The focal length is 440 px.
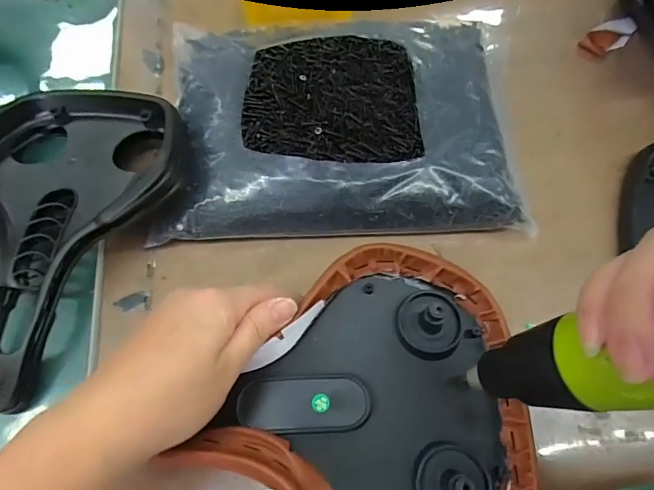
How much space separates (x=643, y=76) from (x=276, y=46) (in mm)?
340

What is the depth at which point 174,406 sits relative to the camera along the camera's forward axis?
21.5cm

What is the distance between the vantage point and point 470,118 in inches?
13.60

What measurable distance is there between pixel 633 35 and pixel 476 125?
213 millimetres

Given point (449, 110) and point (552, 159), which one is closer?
point (449, 110)

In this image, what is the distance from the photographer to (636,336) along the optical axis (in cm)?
13.7

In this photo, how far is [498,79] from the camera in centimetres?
41.2

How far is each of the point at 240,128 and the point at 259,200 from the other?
6.2 cm

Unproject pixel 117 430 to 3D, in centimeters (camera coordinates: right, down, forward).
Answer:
(-9.4, 8.3, 19.9)

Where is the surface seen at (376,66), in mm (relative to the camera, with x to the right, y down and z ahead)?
(40, -144, 357)

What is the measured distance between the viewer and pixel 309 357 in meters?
0.27

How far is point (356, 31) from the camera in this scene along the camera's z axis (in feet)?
1.21

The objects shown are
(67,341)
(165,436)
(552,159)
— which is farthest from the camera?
(552,159)

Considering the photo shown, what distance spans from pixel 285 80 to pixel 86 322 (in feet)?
0.79

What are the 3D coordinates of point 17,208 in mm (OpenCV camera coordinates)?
(-227, -27, 324)

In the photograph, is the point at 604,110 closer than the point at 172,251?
No

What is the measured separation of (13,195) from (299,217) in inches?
8.44

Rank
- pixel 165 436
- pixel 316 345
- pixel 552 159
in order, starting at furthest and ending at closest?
pixel 552 159, pixel 316 345, pixel 165 436

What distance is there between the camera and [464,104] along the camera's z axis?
34.8cm

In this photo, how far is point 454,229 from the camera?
344 mm

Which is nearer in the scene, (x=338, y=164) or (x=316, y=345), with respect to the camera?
(x=316, y=345)

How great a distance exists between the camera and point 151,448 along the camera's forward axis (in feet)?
0.69

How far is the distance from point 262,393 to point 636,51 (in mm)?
451
